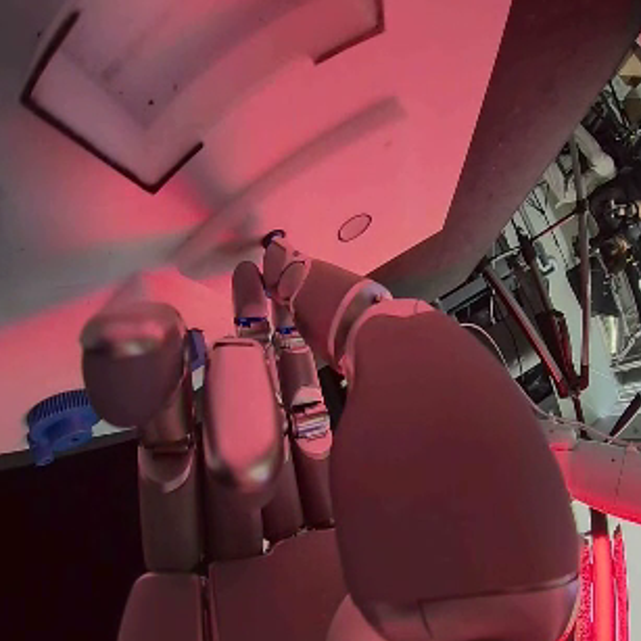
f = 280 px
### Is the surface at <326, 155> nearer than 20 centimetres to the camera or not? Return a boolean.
true

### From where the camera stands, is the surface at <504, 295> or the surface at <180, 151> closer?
the surface at <180, 151>

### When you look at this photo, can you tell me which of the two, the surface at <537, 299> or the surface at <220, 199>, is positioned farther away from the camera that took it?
the surface at <537, 299>

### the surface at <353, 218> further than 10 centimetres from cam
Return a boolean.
true

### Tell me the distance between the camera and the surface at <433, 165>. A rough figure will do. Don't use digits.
fifteen centimetres

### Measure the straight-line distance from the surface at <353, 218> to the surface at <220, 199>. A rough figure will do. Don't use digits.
eight centimetres

